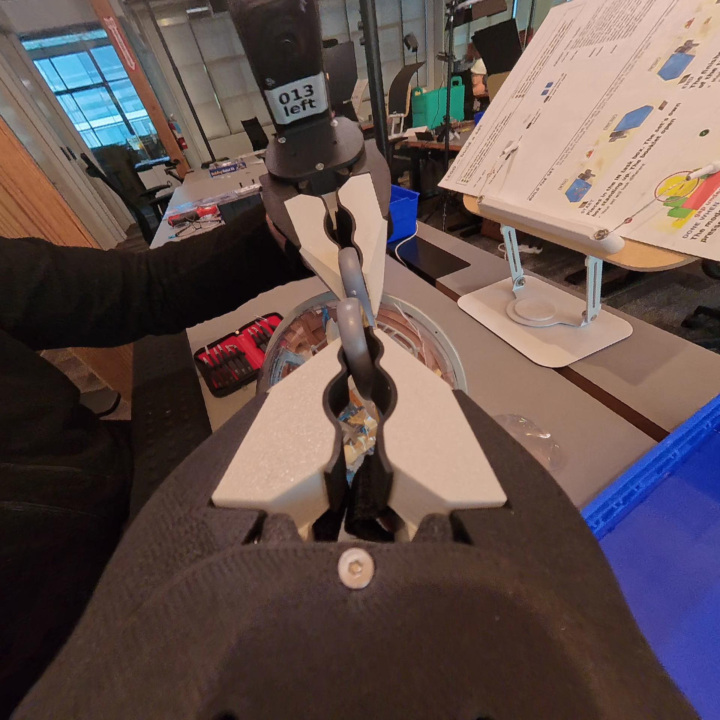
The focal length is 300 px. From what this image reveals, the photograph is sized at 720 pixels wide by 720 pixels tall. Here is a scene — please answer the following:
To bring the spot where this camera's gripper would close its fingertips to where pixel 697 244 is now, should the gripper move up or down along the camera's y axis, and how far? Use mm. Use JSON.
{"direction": "up", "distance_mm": 87}

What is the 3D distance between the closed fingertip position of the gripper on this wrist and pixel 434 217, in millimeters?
3333

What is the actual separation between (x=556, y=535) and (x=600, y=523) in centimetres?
23.2

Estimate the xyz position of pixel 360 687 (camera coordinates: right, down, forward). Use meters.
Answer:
(0.000, 0.041, 0.038)

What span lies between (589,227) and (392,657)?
41.0 centimetres

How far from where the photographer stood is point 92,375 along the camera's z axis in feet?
6.74

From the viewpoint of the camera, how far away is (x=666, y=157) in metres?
0.30

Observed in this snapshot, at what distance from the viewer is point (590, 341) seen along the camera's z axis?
17.27 inches

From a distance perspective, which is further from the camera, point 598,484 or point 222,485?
point 598,484

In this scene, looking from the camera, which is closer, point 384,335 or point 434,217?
point 384,335

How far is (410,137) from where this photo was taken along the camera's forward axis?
8.737 feet

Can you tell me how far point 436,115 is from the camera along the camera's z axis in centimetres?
279.4

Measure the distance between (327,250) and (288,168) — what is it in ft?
0.24

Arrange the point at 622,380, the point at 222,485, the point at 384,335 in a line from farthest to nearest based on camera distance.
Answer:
the point at 622,380, the point at 384,335, the point at 222,485

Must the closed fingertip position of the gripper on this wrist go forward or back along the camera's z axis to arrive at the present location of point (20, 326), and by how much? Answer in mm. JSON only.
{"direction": "forward", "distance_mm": 171}

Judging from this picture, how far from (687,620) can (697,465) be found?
5.75 inches

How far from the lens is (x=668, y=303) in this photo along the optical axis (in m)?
1.56

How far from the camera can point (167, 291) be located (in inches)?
14.77

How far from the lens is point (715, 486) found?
0.28 metres

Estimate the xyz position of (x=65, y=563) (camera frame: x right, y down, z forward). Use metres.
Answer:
(-0.275, 0.189, 0.282)

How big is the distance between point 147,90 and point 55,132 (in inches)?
51.30

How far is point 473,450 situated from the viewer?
7.5cm

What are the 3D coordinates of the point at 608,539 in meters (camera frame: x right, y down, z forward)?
(0.220, 0.158, 0.267)

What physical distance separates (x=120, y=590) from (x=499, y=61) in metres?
2.50

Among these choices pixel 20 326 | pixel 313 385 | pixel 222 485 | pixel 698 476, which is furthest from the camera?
pixel 20 326

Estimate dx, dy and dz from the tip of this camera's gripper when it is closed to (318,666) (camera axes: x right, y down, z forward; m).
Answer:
(-0.006, 0.055, -0.113)

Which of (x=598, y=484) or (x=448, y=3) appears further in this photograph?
(x=448, y=3)
